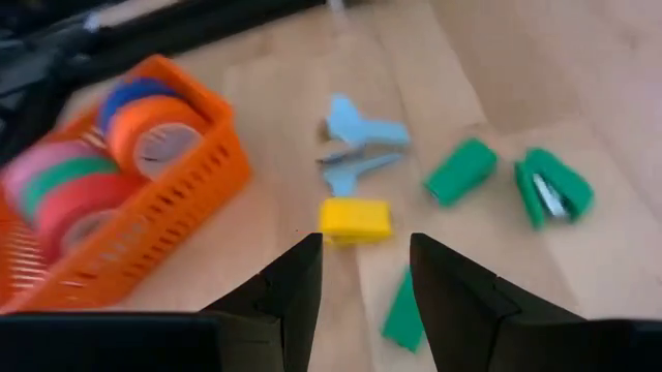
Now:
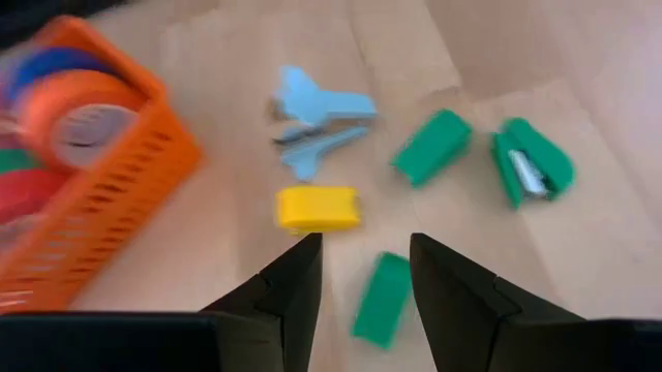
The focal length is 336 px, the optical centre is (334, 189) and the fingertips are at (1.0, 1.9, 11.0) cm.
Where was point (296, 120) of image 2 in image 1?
[340, 142]
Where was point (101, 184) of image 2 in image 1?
[164, 192]
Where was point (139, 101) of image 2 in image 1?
[204, 125]
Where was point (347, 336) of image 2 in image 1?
[377, 339]
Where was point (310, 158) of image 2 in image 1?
[349, 177]
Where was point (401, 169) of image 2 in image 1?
[432, 189]
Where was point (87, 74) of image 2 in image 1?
[167, 101]
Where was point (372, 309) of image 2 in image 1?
[400, 313]
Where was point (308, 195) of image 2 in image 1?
[347, 206]
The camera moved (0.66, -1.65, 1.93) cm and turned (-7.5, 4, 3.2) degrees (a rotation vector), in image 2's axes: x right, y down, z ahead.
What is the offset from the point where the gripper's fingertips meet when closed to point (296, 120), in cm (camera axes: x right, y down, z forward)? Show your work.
Same point in image 1: (340, 142)
Lens distortion: small
Without the rotation = (340, 142) rotated by (7.5, -4, -3.2) degrees = (312, 96)
Disparity in y = 96 - 120 = -24 px
Pixels from centre = 96 - 189 = -93 px
Depth = (focal length * move down - pixels from centre * move ahead) / disparity = (336 * (-1.65) - (-93) * 1.93) / (-24) = (-554.4 - (-179.49)) / (-24) = -374.91 / (-24) = 15.6 cm
Right of the camera = (x - centre x) * depth / focal length = (296 - 334) * 15.6 / 336 = -1.8 cm
Down from the camera = (y - centre y) * depth / focal length = (120 - 189) * 15.6 / 336 = -3.2 cm
From the fingertips = (right, down, depth) - fingertips = (-1.8, -3.2, 15.6) - (1.0, 1.9, 11.0) = (-2.8, -5.1, 4.6) cm
Between the fingers? no
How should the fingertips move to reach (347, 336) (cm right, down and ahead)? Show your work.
Same point in image 1: (377, 339)
Lens distortion: small
Without the rotation = (377, 339) rotated by (7.5, -4, -3.2) degrees = (359, 286)
Disparity in y = 286 - 336 = -50 px
Pixels from centre = 286 - 189 = 97 px
Depth = (focal length * move down - pixels from centre * move ahead) / disparity = (336 * (-1.65) - 97 * 1.93) / (-50) = (-554.4 - 187.21) / (-50) = -741.61 / (-50) = 14.8 cm
Right of the camera = (x - centre x) * depth / focal length = (347 - 334) * 14.8 / 336 = 0.6 cm
Down from the camera = (y - centre y) * depth / focal length = (336 - 189) * 14.8 / 336 = 6.5 cm
From the fingertips = (right, down, depth) - fingertips = (0.6, 6.5, 14.8) - (1.0, 1.9, 11.0) = (-0.4, 4.6, 3.8) cm
Between the fingers? no
